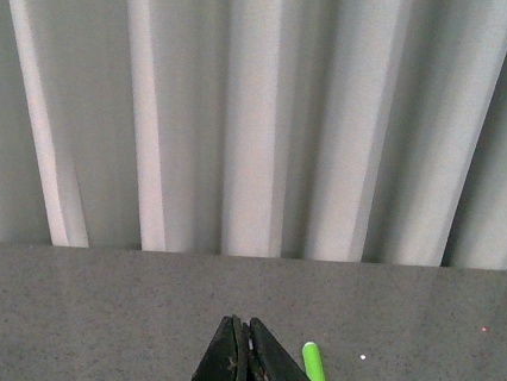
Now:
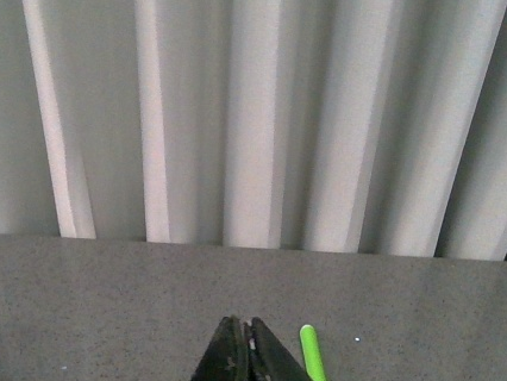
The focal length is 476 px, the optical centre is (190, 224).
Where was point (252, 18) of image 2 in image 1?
[252, 17]
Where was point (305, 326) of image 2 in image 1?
[308, 344]
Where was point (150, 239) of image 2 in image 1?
[145, 248]
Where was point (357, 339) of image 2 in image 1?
[363, 357]
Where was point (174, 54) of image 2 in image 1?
[169, 55]
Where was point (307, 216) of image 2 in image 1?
[309, 223]
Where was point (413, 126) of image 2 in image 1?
[420, 131]
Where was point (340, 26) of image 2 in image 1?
[345, 26]
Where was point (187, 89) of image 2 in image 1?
[183, 92]
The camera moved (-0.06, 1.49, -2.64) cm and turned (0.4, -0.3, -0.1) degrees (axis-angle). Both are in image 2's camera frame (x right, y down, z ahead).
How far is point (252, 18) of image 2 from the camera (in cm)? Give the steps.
In image 1: (252, 17)
Lens distortion: small
With the camera's turn undone = (252, 17) rotated by (-0.4, 0.3, 0.1) degrees = (255, 21)
Disparity in x = 255 − 252 = 3 px, too small to triangulate
Depth by eye ≈ 50.0 cm
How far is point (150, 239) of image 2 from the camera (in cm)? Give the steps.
In image 1: (145, 248)
Lens distortion: small
With the camera's turn undone = (145, 248) rotated by (-0.4, 0.3, 0.1) degrees = (147, 251)
Disparity in y = 251 − 239 = 12 px
Pixels from centre = 251 − 224 = 27 px
Depth = (focal length × move down − pixels from centre × move ahead) ÷ disparity = (476 × 1.49 − 27 × (-2.64)) ÷ 12 = (709.24 − (-71.28)) ÷ 12 = 780.52 ÷ 12 = 65.0 cm
